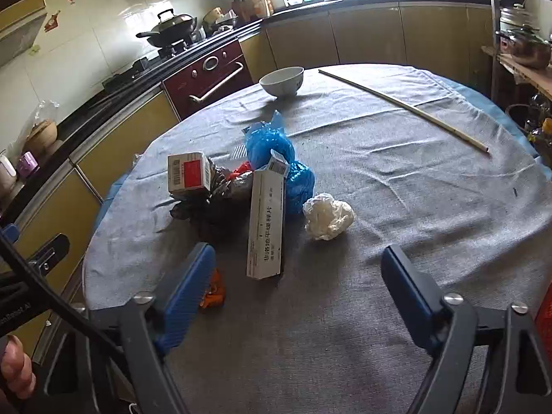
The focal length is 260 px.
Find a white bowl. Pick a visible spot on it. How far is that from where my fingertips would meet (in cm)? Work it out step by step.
Where the fingertips would meet: pixel (297, 246), depth ~ 12.9 cm
White bowl: pixel (283, 82), depth ~ 56.7 cm
Ahead = object depth - fingertip depth = 56.7 - 12.9 = 43.8 cm
Right of the fingertips ~ -2.9 cm
Down from the fingertips ~ -25.4 cm
Total distance = sqrt(ahead**2 + right**2 + down**2) = sqrt(43.8**2 + (-2.9)**2 + (-25.4)**2) = 50.7 cm
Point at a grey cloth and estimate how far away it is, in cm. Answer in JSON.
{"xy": [315, 343], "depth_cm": 19.0}
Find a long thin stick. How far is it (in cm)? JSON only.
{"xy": [454, 131], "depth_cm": 35.2}
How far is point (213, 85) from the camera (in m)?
1.016
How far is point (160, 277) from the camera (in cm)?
28.6
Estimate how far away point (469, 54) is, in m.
1.128
